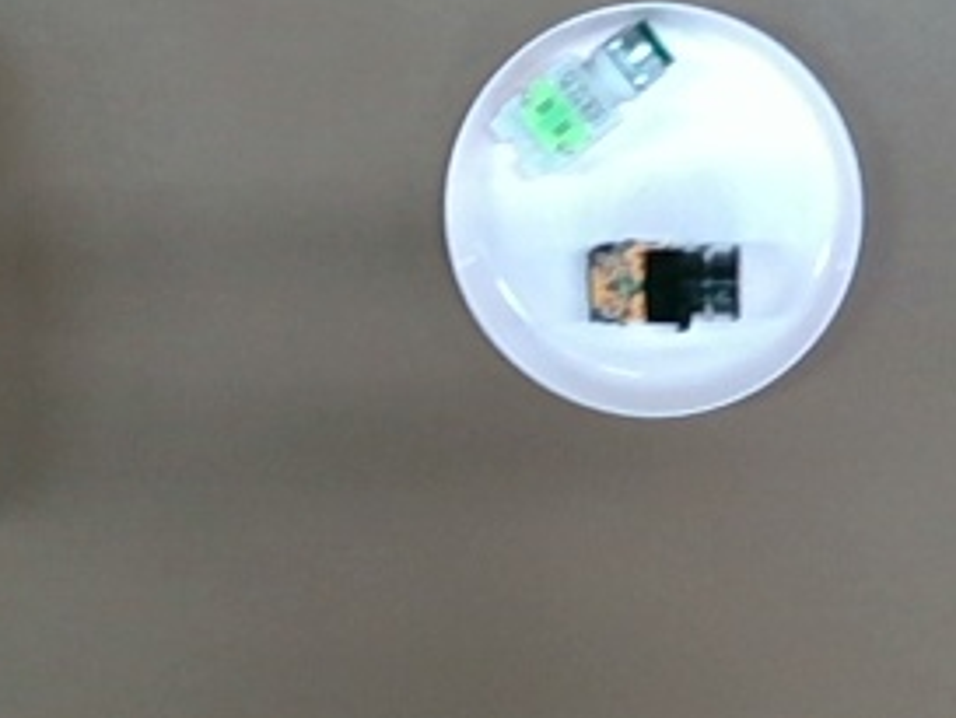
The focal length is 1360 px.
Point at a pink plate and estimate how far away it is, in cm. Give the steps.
Position in the image: (793, 145)
Edge pixels: (446, 211), (863, 211)
Span in pixels = 863 - 446 = 417 px
Real span ≈ 18.7 cm
Distance from the camera = focal length · real span / span in pixels = 1360 · 18.7 / 417 = 61.0 cm
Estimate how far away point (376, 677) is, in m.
0.665
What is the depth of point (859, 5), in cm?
59.8
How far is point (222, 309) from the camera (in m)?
0.643
